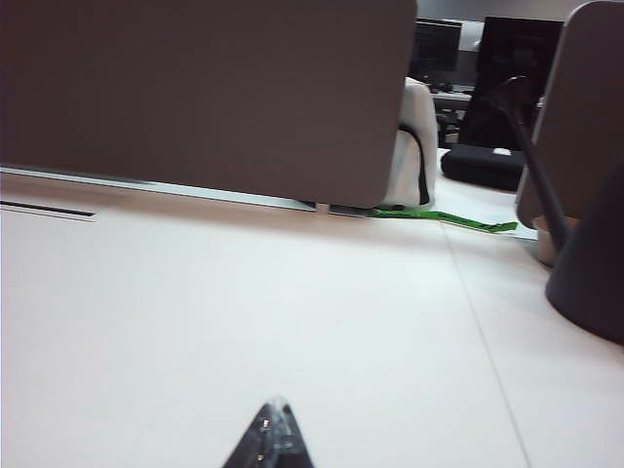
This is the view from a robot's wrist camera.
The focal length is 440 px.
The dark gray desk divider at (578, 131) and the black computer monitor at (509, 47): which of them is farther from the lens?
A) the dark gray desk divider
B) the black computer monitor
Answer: B) the black computer monitor
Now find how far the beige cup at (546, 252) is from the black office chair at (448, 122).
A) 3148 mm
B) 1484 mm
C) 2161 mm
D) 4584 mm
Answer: A) 3148 mm
